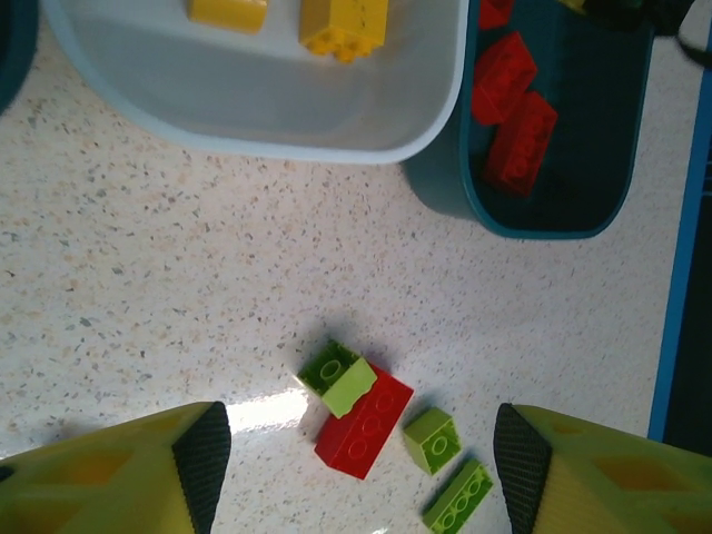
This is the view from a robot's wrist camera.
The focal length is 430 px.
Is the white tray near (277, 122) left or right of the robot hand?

I'd say left.

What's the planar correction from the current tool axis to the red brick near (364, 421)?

The gripper should go 0.2 cm right and 12.8 cm down.

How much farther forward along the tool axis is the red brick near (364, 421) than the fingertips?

Around 12.2 cm forward.

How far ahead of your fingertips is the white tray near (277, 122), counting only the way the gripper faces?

About 16.4 cm along the axis.

